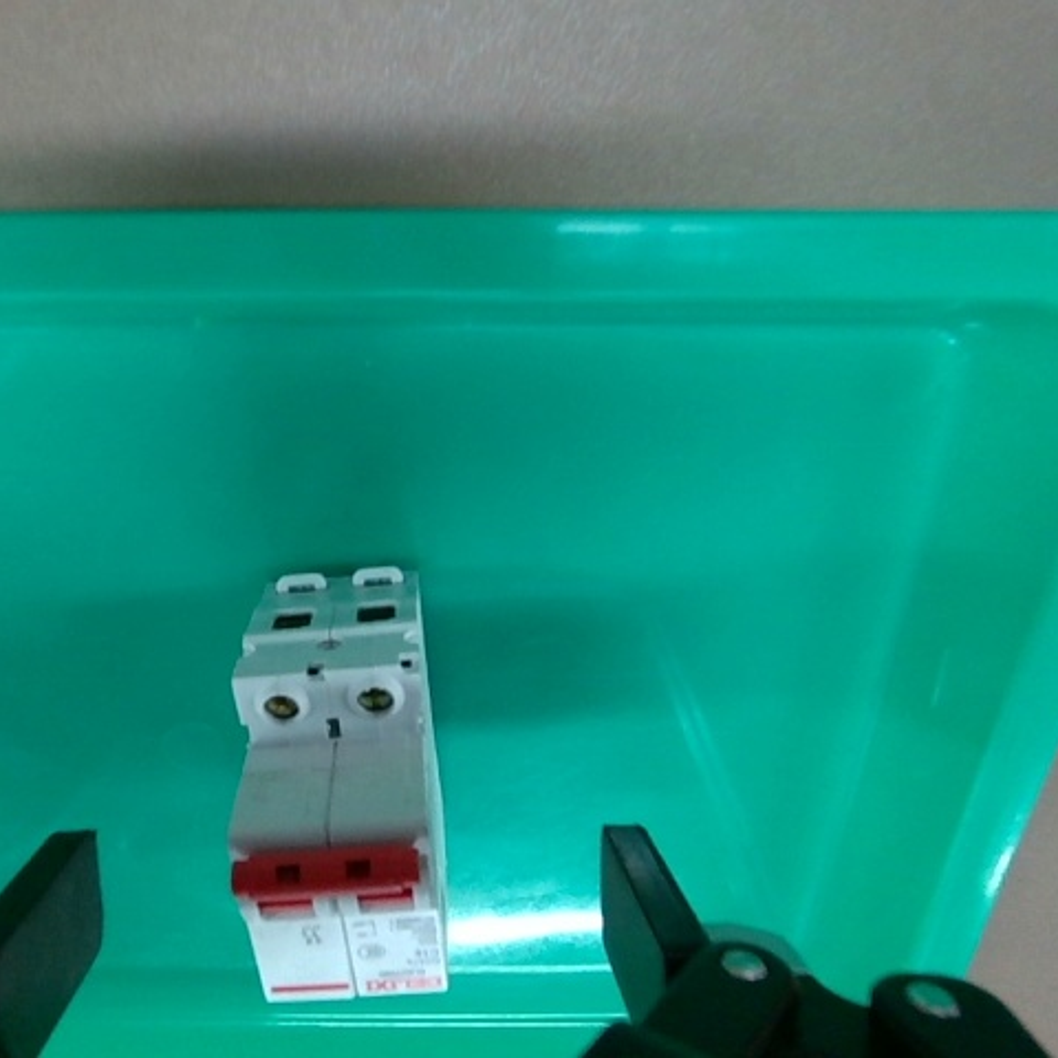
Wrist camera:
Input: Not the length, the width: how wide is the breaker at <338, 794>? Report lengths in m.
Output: 0.037 meters
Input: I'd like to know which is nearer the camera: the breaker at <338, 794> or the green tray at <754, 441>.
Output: The breaker is in front.
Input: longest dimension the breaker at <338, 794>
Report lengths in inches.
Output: Estimated 3.4 inches.
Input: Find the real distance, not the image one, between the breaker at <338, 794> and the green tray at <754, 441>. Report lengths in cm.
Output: It's about 11.4 centimeters.
